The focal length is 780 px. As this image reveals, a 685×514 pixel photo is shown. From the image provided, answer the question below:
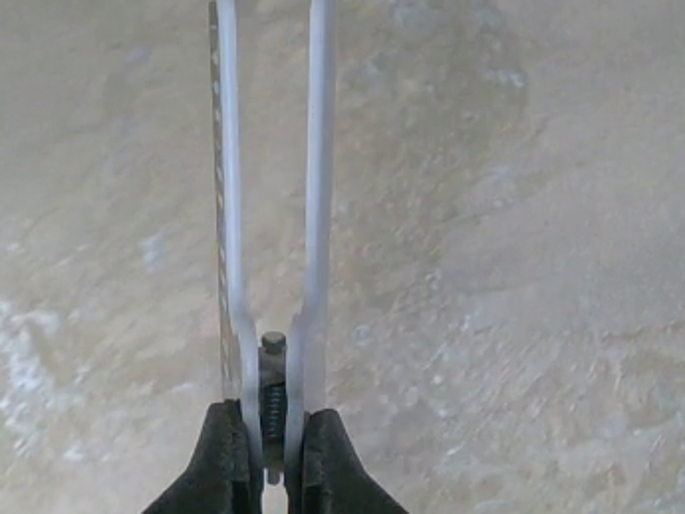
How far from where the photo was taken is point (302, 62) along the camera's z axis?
20.9cm

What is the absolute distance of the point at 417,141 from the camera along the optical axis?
0.705ft

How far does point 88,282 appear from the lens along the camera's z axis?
218 mm

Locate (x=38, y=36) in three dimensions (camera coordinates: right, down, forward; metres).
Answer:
(-0.079, -0.057, 0.203)

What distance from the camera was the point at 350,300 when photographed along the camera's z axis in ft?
0.736

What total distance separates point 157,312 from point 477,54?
4.38 inches

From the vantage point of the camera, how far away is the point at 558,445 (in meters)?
0.240

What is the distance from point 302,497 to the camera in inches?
3.90

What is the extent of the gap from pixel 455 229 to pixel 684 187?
63 mm

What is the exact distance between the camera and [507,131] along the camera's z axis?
21.6cm

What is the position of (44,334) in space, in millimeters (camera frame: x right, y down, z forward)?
(-87, 22, 221)

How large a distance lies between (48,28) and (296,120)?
0.068m

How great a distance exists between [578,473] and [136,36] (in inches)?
7.15

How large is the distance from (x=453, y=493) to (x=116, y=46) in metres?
0.163

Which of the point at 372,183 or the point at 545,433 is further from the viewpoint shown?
the point at 545,433

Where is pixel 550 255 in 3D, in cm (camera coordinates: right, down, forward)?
(5.8, 0.0, 22.5)

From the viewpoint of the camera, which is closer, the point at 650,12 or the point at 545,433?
the point at 650,12

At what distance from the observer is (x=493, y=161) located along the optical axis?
0.217 m

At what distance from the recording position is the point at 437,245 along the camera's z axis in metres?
0.221
